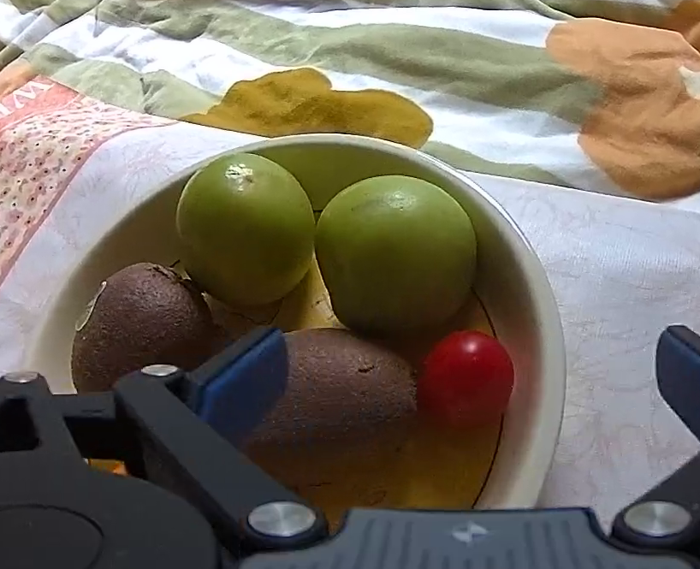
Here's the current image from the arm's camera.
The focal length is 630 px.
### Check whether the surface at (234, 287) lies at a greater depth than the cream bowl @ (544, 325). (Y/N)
Y

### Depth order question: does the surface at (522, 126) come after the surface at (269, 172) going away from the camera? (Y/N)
Y

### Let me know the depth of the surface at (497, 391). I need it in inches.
The surface at (497, 391) lies at roughly 7.0 inches from the camera.

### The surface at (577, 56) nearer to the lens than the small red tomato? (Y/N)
N

